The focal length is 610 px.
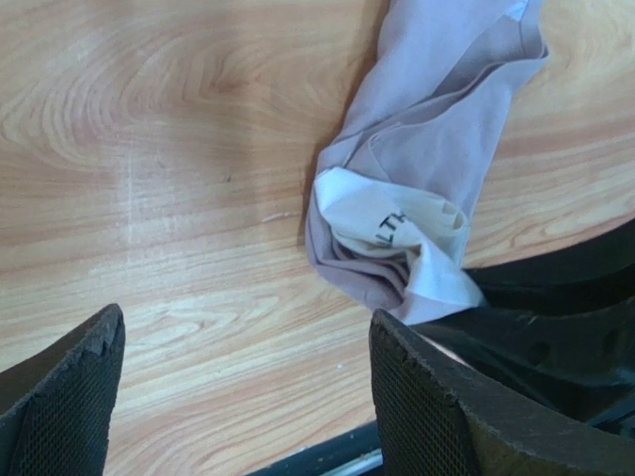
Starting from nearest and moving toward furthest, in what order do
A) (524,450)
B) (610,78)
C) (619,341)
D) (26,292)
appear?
(524,450), (619,341), (26,292), (610,78)

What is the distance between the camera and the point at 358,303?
0.284 m

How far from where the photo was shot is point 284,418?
27.9 centimetres

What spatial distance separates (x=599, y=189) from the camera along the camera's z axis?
37.0 cm

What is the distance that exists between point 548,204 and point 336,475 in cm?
18.4

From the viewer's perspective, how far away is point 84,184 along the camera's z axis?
0.656 ft

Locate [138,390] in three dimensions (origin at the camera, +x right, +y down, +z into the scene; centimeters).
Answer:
(-7.0, 6.0, 23.2)

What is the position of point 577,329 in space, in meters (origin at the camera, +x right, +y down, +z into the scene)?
(0.075, 0.027, 0.188)

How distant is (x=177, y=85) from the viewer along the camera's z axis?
0.210 m

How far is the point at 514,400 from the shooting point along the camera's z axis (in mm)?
96

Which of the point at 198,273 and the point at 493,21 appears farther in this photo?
the point at 493,21

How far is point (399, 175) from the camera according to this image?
0.271m

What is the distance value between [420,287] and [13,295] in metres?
0.137

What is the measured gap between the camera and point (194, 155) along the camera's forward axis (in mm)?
220

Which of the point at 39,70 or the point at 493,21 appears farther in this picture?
the point at 493,21

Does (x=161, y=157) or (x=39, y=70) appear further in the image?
(x=161, y=157)

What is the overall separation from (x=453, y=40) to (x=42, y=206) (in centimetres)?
18.2

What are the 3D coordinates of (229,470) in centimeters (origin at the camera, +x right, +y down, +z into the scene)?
(-4.0, 10.4, 26.9)

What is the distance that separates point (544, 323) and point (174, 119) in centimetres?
14.1

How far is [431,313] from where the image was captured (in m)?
0.221

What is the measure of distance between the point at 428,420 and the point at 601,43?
0.973ft

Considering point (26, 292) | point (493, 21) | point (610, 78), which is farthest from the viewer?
point (610, 78)

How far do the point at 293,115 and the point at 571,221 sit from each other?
20.0 centimetres
